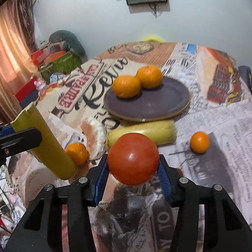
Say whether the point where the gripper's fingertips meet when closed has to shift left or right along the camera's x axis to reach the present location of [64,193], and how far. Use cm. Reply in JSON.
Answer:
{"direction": "left", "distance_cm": 5.0}

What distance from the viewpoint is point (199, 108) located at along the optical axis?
216mm

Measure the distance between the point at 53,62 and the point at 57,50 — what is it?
211 mm

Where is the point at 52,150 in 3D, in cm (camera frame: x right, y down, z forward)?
(-8.2, 2.7, 11.3)

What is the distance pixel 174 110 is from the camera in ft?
0.68

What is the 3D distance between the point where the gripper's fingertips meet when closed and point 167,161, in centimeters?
6.9

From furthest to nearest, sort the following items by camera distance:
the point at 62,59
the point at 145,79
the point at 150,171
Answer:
the point at 62,59 → the point at 145,79 → the point at 150,171

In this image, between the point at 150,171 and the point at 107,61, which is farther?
the point at 107,61

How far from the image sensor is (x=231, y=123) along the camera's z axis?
169 mm

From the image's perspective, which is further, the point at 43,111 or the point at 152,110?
the point at 43,111

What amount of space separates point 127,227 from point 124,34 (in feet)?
4.86

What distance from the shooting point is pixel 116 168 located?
93mm

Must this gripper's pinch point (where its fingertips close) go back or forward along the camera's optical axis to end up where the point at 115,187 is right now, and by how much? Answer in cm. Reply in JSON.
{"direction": "forward", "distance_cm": 2.1}

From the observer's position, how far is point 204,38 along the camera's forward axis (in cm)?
77.2

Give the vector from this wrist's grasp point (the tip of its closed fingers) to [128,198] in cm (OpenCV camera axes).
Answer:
(-0.6, 5.5, 0.8)

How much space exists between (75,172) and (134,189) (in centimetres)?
8.4

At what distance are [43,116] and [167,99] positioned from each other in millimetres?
375

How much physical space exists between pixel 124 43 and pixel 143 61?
0.689 ft

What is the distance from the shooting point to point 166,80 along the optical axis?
28.8 cm

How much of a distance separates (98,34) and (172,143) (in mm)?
1511

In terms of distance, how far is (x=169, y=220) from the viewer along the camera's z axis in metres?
0.11

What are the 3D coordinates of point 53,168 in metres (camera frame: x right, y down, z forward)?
(-0.089, 0.051, 0.121)

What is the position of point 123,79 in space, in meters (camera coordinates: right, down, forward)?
(-0.008, -0.103, 0.252)

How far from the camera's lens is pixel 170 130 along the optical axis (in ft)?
0.55

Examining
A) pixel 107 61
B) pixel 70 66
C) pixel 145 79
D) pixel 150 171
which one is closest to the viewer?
pixel 150 171

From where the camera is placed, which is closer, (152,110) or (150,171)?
(150,171)

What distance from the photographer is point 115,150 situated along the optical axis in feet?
0.33
